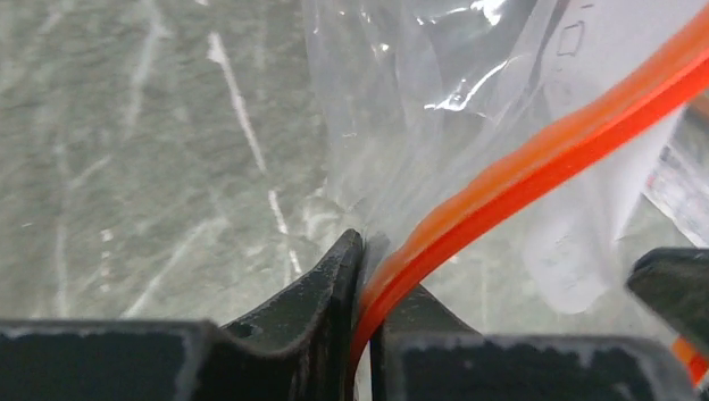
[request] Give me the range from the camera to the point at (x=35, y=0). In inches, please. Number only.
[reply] 11.7
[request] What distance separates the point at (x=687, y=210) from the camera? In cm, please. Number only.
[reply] 47.9
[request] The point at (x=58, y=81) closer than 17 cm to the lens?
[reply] No.
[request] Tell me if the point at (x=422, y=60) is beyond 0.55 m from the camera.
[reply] No.
